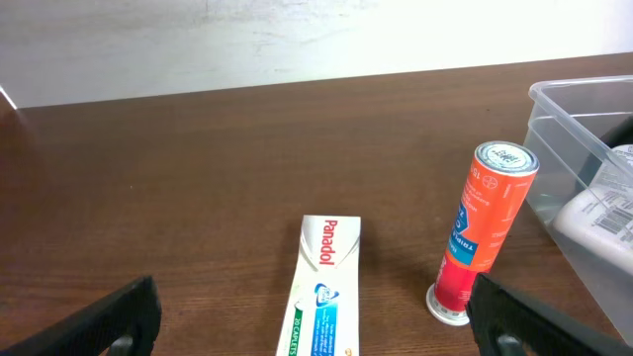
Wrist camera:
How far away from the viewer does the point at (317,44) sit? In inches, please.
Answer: 22 in
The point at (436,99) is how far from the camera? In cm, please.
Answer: 49 cm
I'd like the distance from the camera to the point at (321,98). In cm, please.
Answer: 53 cm
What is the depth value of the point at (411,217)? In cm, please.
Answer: 31 cm
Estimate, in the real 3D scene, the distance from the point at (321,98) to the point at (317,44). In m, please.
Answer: 0.10 m
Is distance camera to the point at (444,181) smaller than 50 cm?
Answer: yes
